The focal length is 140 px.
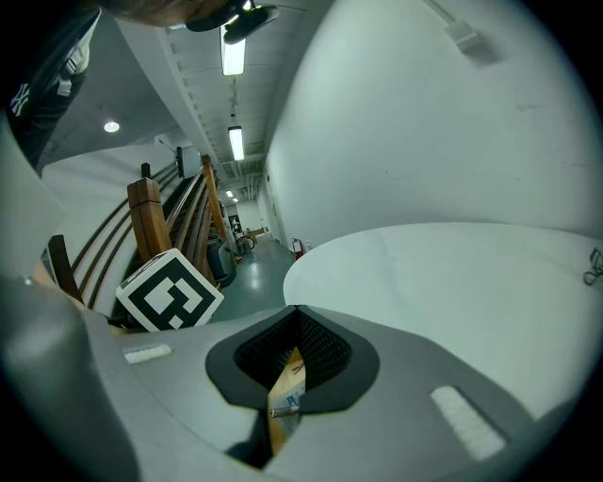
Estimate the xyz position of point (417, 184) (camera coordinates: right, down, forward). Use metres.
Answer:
(0.453, -0.207, 0.437)

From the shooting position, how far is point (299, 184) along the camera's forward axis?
1.590m

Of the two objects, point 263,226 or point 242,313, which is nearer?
point 242,313

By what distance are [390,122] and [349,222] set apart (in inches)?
24.76

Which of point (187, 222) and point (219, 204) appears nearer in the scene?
point (187, 222)

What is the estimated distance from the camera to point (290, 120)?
50.39 inches

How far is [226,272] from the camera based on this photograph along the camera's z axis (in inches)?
83.39

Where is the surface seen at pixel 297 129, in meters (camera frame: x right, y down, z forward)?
(-0.025, -1.073, 1.210)

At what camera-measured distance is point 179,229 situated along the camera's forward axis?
3.759ft

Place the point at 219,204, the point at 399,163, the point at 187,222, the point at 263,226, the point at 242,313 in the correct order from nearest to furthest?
the point at 399,163 → the point at 187,222 → the point at 242,313 → the point at 219,204 → the point at 263,226

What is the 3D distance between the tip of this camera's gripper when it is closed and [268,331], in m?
0.034

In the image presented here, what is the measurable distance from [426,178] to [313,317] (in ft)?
2.012

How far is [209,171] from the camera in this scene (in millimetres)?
2375

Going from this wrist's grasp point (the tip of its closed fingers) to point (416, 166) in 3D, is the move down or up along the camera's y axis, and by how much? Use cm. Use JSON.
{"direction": "up", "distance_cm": 32.5}

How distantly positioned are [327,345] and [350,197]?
901 mm

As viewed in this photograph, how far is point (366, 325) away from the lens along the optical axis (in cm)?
7.6

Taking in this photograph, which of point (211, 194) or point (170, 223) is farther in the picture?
point (211, 194)

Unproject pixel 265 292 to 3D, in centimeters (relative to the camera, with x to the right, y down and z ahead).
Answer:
(-45.3, 71.2, 177.3)

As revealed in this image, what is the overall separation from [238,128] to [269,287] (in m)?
2.354

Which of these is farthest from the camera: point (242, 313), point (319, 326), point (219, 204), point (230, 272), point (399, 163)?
point (219, 204)

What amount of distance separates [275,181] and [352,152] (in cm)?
214.8

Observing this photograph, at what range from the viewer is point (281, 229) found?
334.3 cm

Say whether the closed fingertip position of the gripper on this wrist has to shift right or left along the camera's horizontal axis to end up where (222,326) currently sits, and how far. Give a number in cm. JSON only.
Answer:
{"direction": "left", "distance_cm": 4.0}

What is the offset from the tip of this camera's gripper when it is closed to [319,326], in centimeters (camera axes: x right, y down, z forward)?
(1.9, 0.2, -2.6)

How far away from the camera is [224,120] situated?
1.782 m

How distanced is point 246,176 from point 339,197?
3.873m

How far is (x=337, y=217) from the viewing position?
41.70 inches
